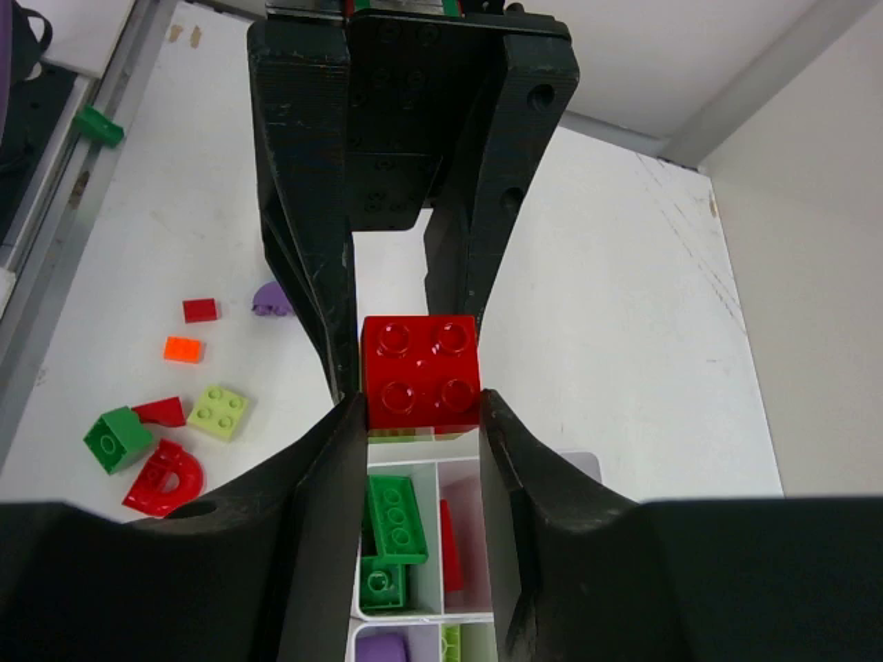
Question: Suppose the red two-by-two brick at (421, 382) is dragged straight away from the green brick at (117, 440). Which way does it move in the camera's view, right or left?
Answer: Right.

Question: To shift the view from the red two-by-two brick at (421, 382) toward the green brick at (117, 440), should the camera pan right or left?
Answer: Left.

